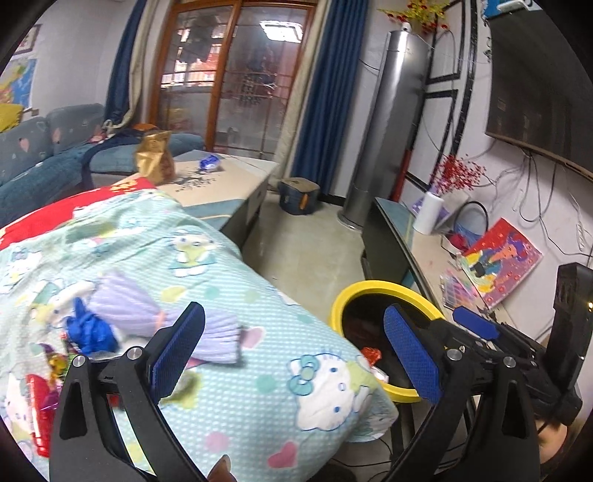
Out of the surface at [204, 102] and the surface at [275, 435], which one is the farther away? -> The surface at [204, 102].
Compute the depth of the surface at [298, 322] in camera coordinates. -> 26.3 centimetres.
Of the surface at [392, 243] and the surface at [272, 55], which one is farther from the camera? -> The surface at [272, 55].
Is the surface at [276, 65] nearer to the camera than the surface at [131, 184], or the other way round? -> The surface at [131, 184].
